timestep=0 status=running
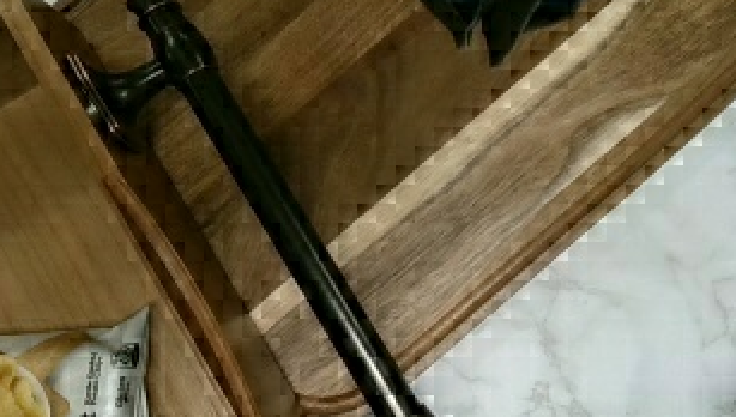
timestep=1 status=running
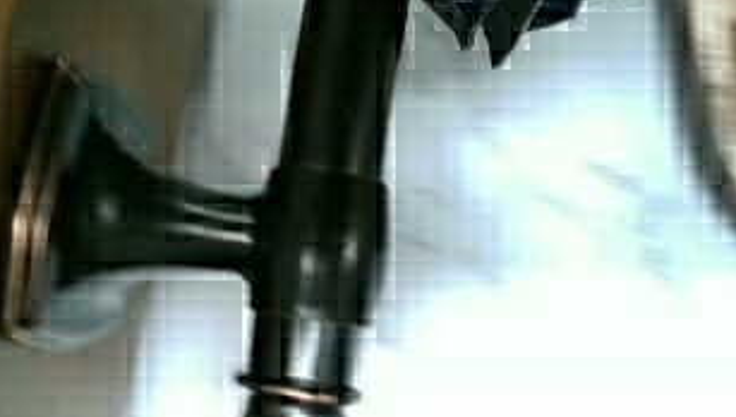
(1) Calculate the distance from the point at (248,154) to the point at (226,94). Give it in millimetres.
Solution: About 20mm.
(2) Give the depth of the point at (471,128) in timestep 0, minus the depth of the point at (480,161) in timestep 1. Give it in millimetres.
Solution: 220mm.
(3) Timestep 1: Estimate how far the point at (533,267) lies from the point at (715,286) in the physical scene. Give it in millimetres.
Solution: About 51mm.
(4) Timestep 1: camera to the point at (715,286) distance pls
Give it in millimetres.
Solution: About 216mm.
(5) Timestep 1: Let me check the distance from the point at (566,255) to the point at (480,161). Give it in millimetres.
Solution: About 37mm.
